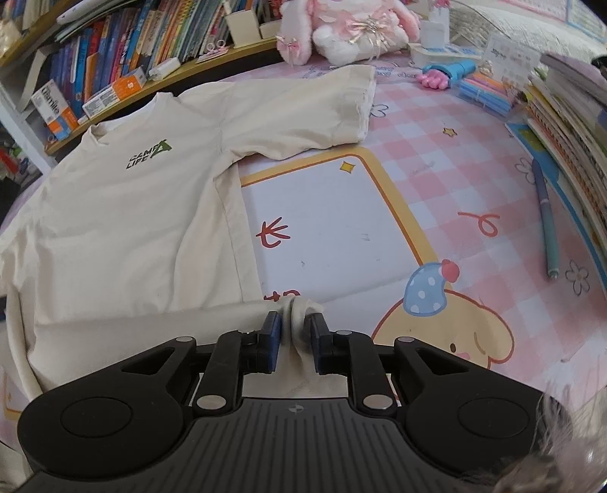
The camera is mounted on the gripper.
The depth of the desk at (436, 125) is 25 cm.
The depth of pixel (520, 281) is 15 cm.
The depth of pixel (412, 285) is 17 cm.
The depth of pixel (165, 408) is 5 cm.
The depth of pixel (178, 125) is 35 cm.
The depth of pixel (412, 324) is 16 cm.
